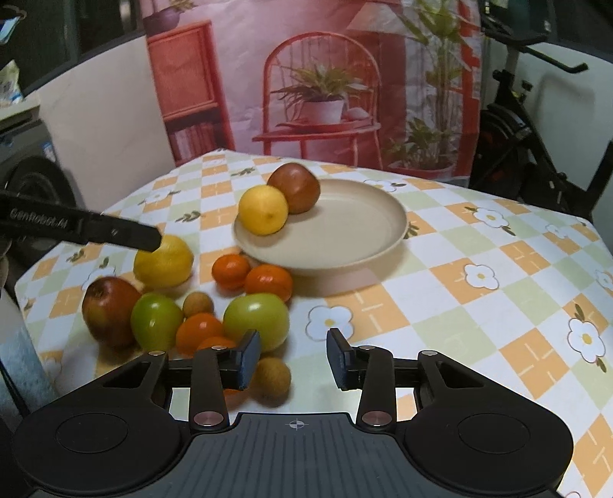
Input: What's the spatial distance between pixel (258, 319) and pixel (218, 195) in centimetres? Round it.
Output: 31
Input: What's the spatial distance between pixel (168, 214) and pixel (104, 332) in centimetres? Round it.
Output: 27
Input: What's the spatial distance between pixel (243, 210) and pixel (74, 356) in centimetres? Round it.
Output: 24
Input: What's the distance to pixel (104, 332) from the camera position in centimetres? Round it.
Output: 19
